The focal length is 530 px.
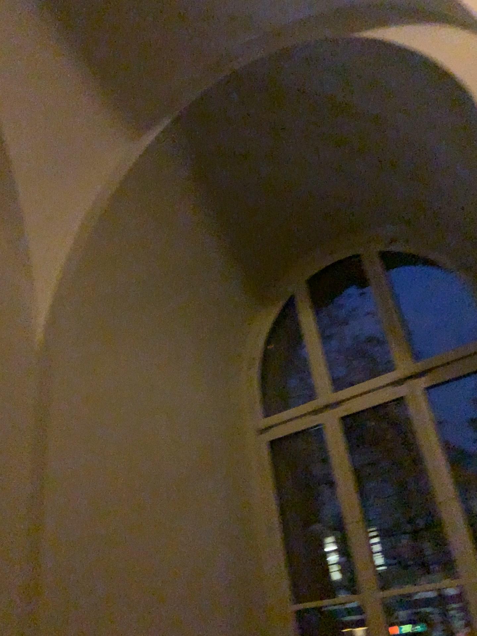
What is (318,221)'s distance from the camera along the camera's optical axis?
3.56 m

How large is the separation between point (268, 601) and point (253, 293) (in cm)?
198

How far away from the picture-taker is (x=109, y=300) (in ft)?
10.5

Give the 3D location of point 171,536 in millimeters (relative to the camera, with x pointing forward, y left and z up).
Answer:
(2885, 360, -1228)

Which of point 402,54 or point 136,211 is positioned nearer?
point 402,54

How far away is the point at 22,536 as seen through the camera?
2.40 meters

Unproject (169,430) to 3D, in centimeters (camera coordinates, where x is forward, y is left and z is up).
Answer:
(322, 42, -72)

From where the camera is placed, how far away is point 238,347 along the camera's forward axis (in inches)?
152

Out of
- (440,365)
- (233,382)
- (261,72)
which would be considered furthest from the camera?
(233,382)

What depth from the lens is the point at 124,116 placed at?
3000 millimetres

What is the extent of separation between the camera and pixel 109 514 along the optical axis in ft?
8.81

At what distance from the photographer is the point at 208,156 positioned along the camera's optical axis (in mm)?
3104

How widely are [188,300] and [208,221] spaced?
1.82 feet

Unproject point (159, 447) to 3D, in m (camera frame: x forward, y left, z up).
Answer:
(3.10, 0.46, -0.80)

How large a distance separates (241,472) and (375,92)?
2355 millimetres

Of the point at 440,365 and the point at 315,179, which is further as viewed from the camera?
the point at 315,179

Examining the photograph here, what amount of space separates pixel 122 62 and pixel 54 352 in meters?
1.60

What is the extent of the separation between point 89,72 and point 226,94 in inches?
28.9

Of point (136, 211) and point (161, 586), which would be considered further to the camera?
point (136, 211)

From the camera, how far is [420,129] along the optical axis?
7.66ft

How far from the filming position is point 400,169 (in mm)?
2764

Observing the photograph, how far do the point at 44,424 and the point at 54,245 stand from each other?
1.05m

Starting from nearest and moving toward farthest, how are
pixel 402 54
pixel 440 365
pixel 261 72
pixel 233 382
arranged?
pixel 402 54
pixel 261 72
pixel 440 365
pixel 233 382
